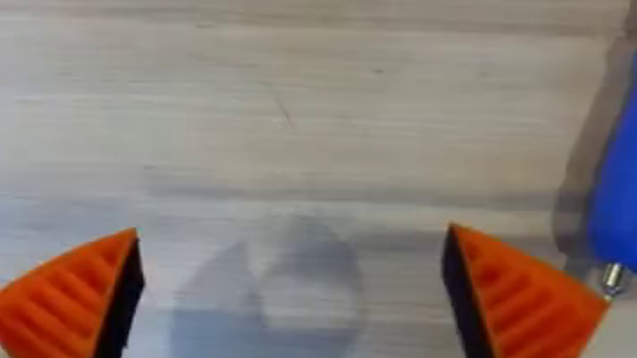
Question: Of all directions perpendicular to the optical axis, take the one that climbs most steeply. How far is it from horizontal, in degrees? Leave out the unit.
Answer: 7

